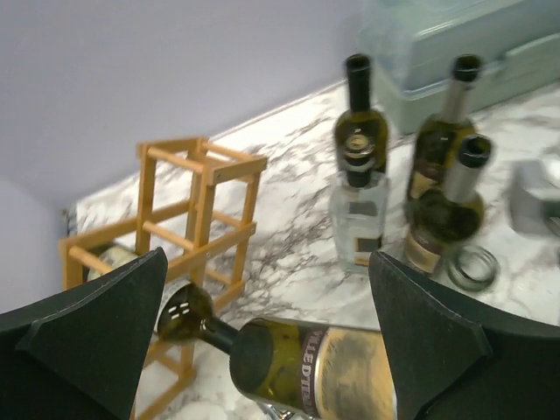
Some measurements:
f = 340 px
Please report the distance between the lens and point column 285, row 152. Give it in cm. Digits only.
70.2
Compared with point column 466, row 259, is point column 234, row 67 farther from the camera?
Yes
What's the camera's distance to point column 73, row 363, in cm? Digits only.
8.4
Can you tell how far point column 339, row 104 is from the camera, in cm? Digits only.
73.8
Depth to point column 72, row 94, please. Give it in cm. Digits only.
59.0
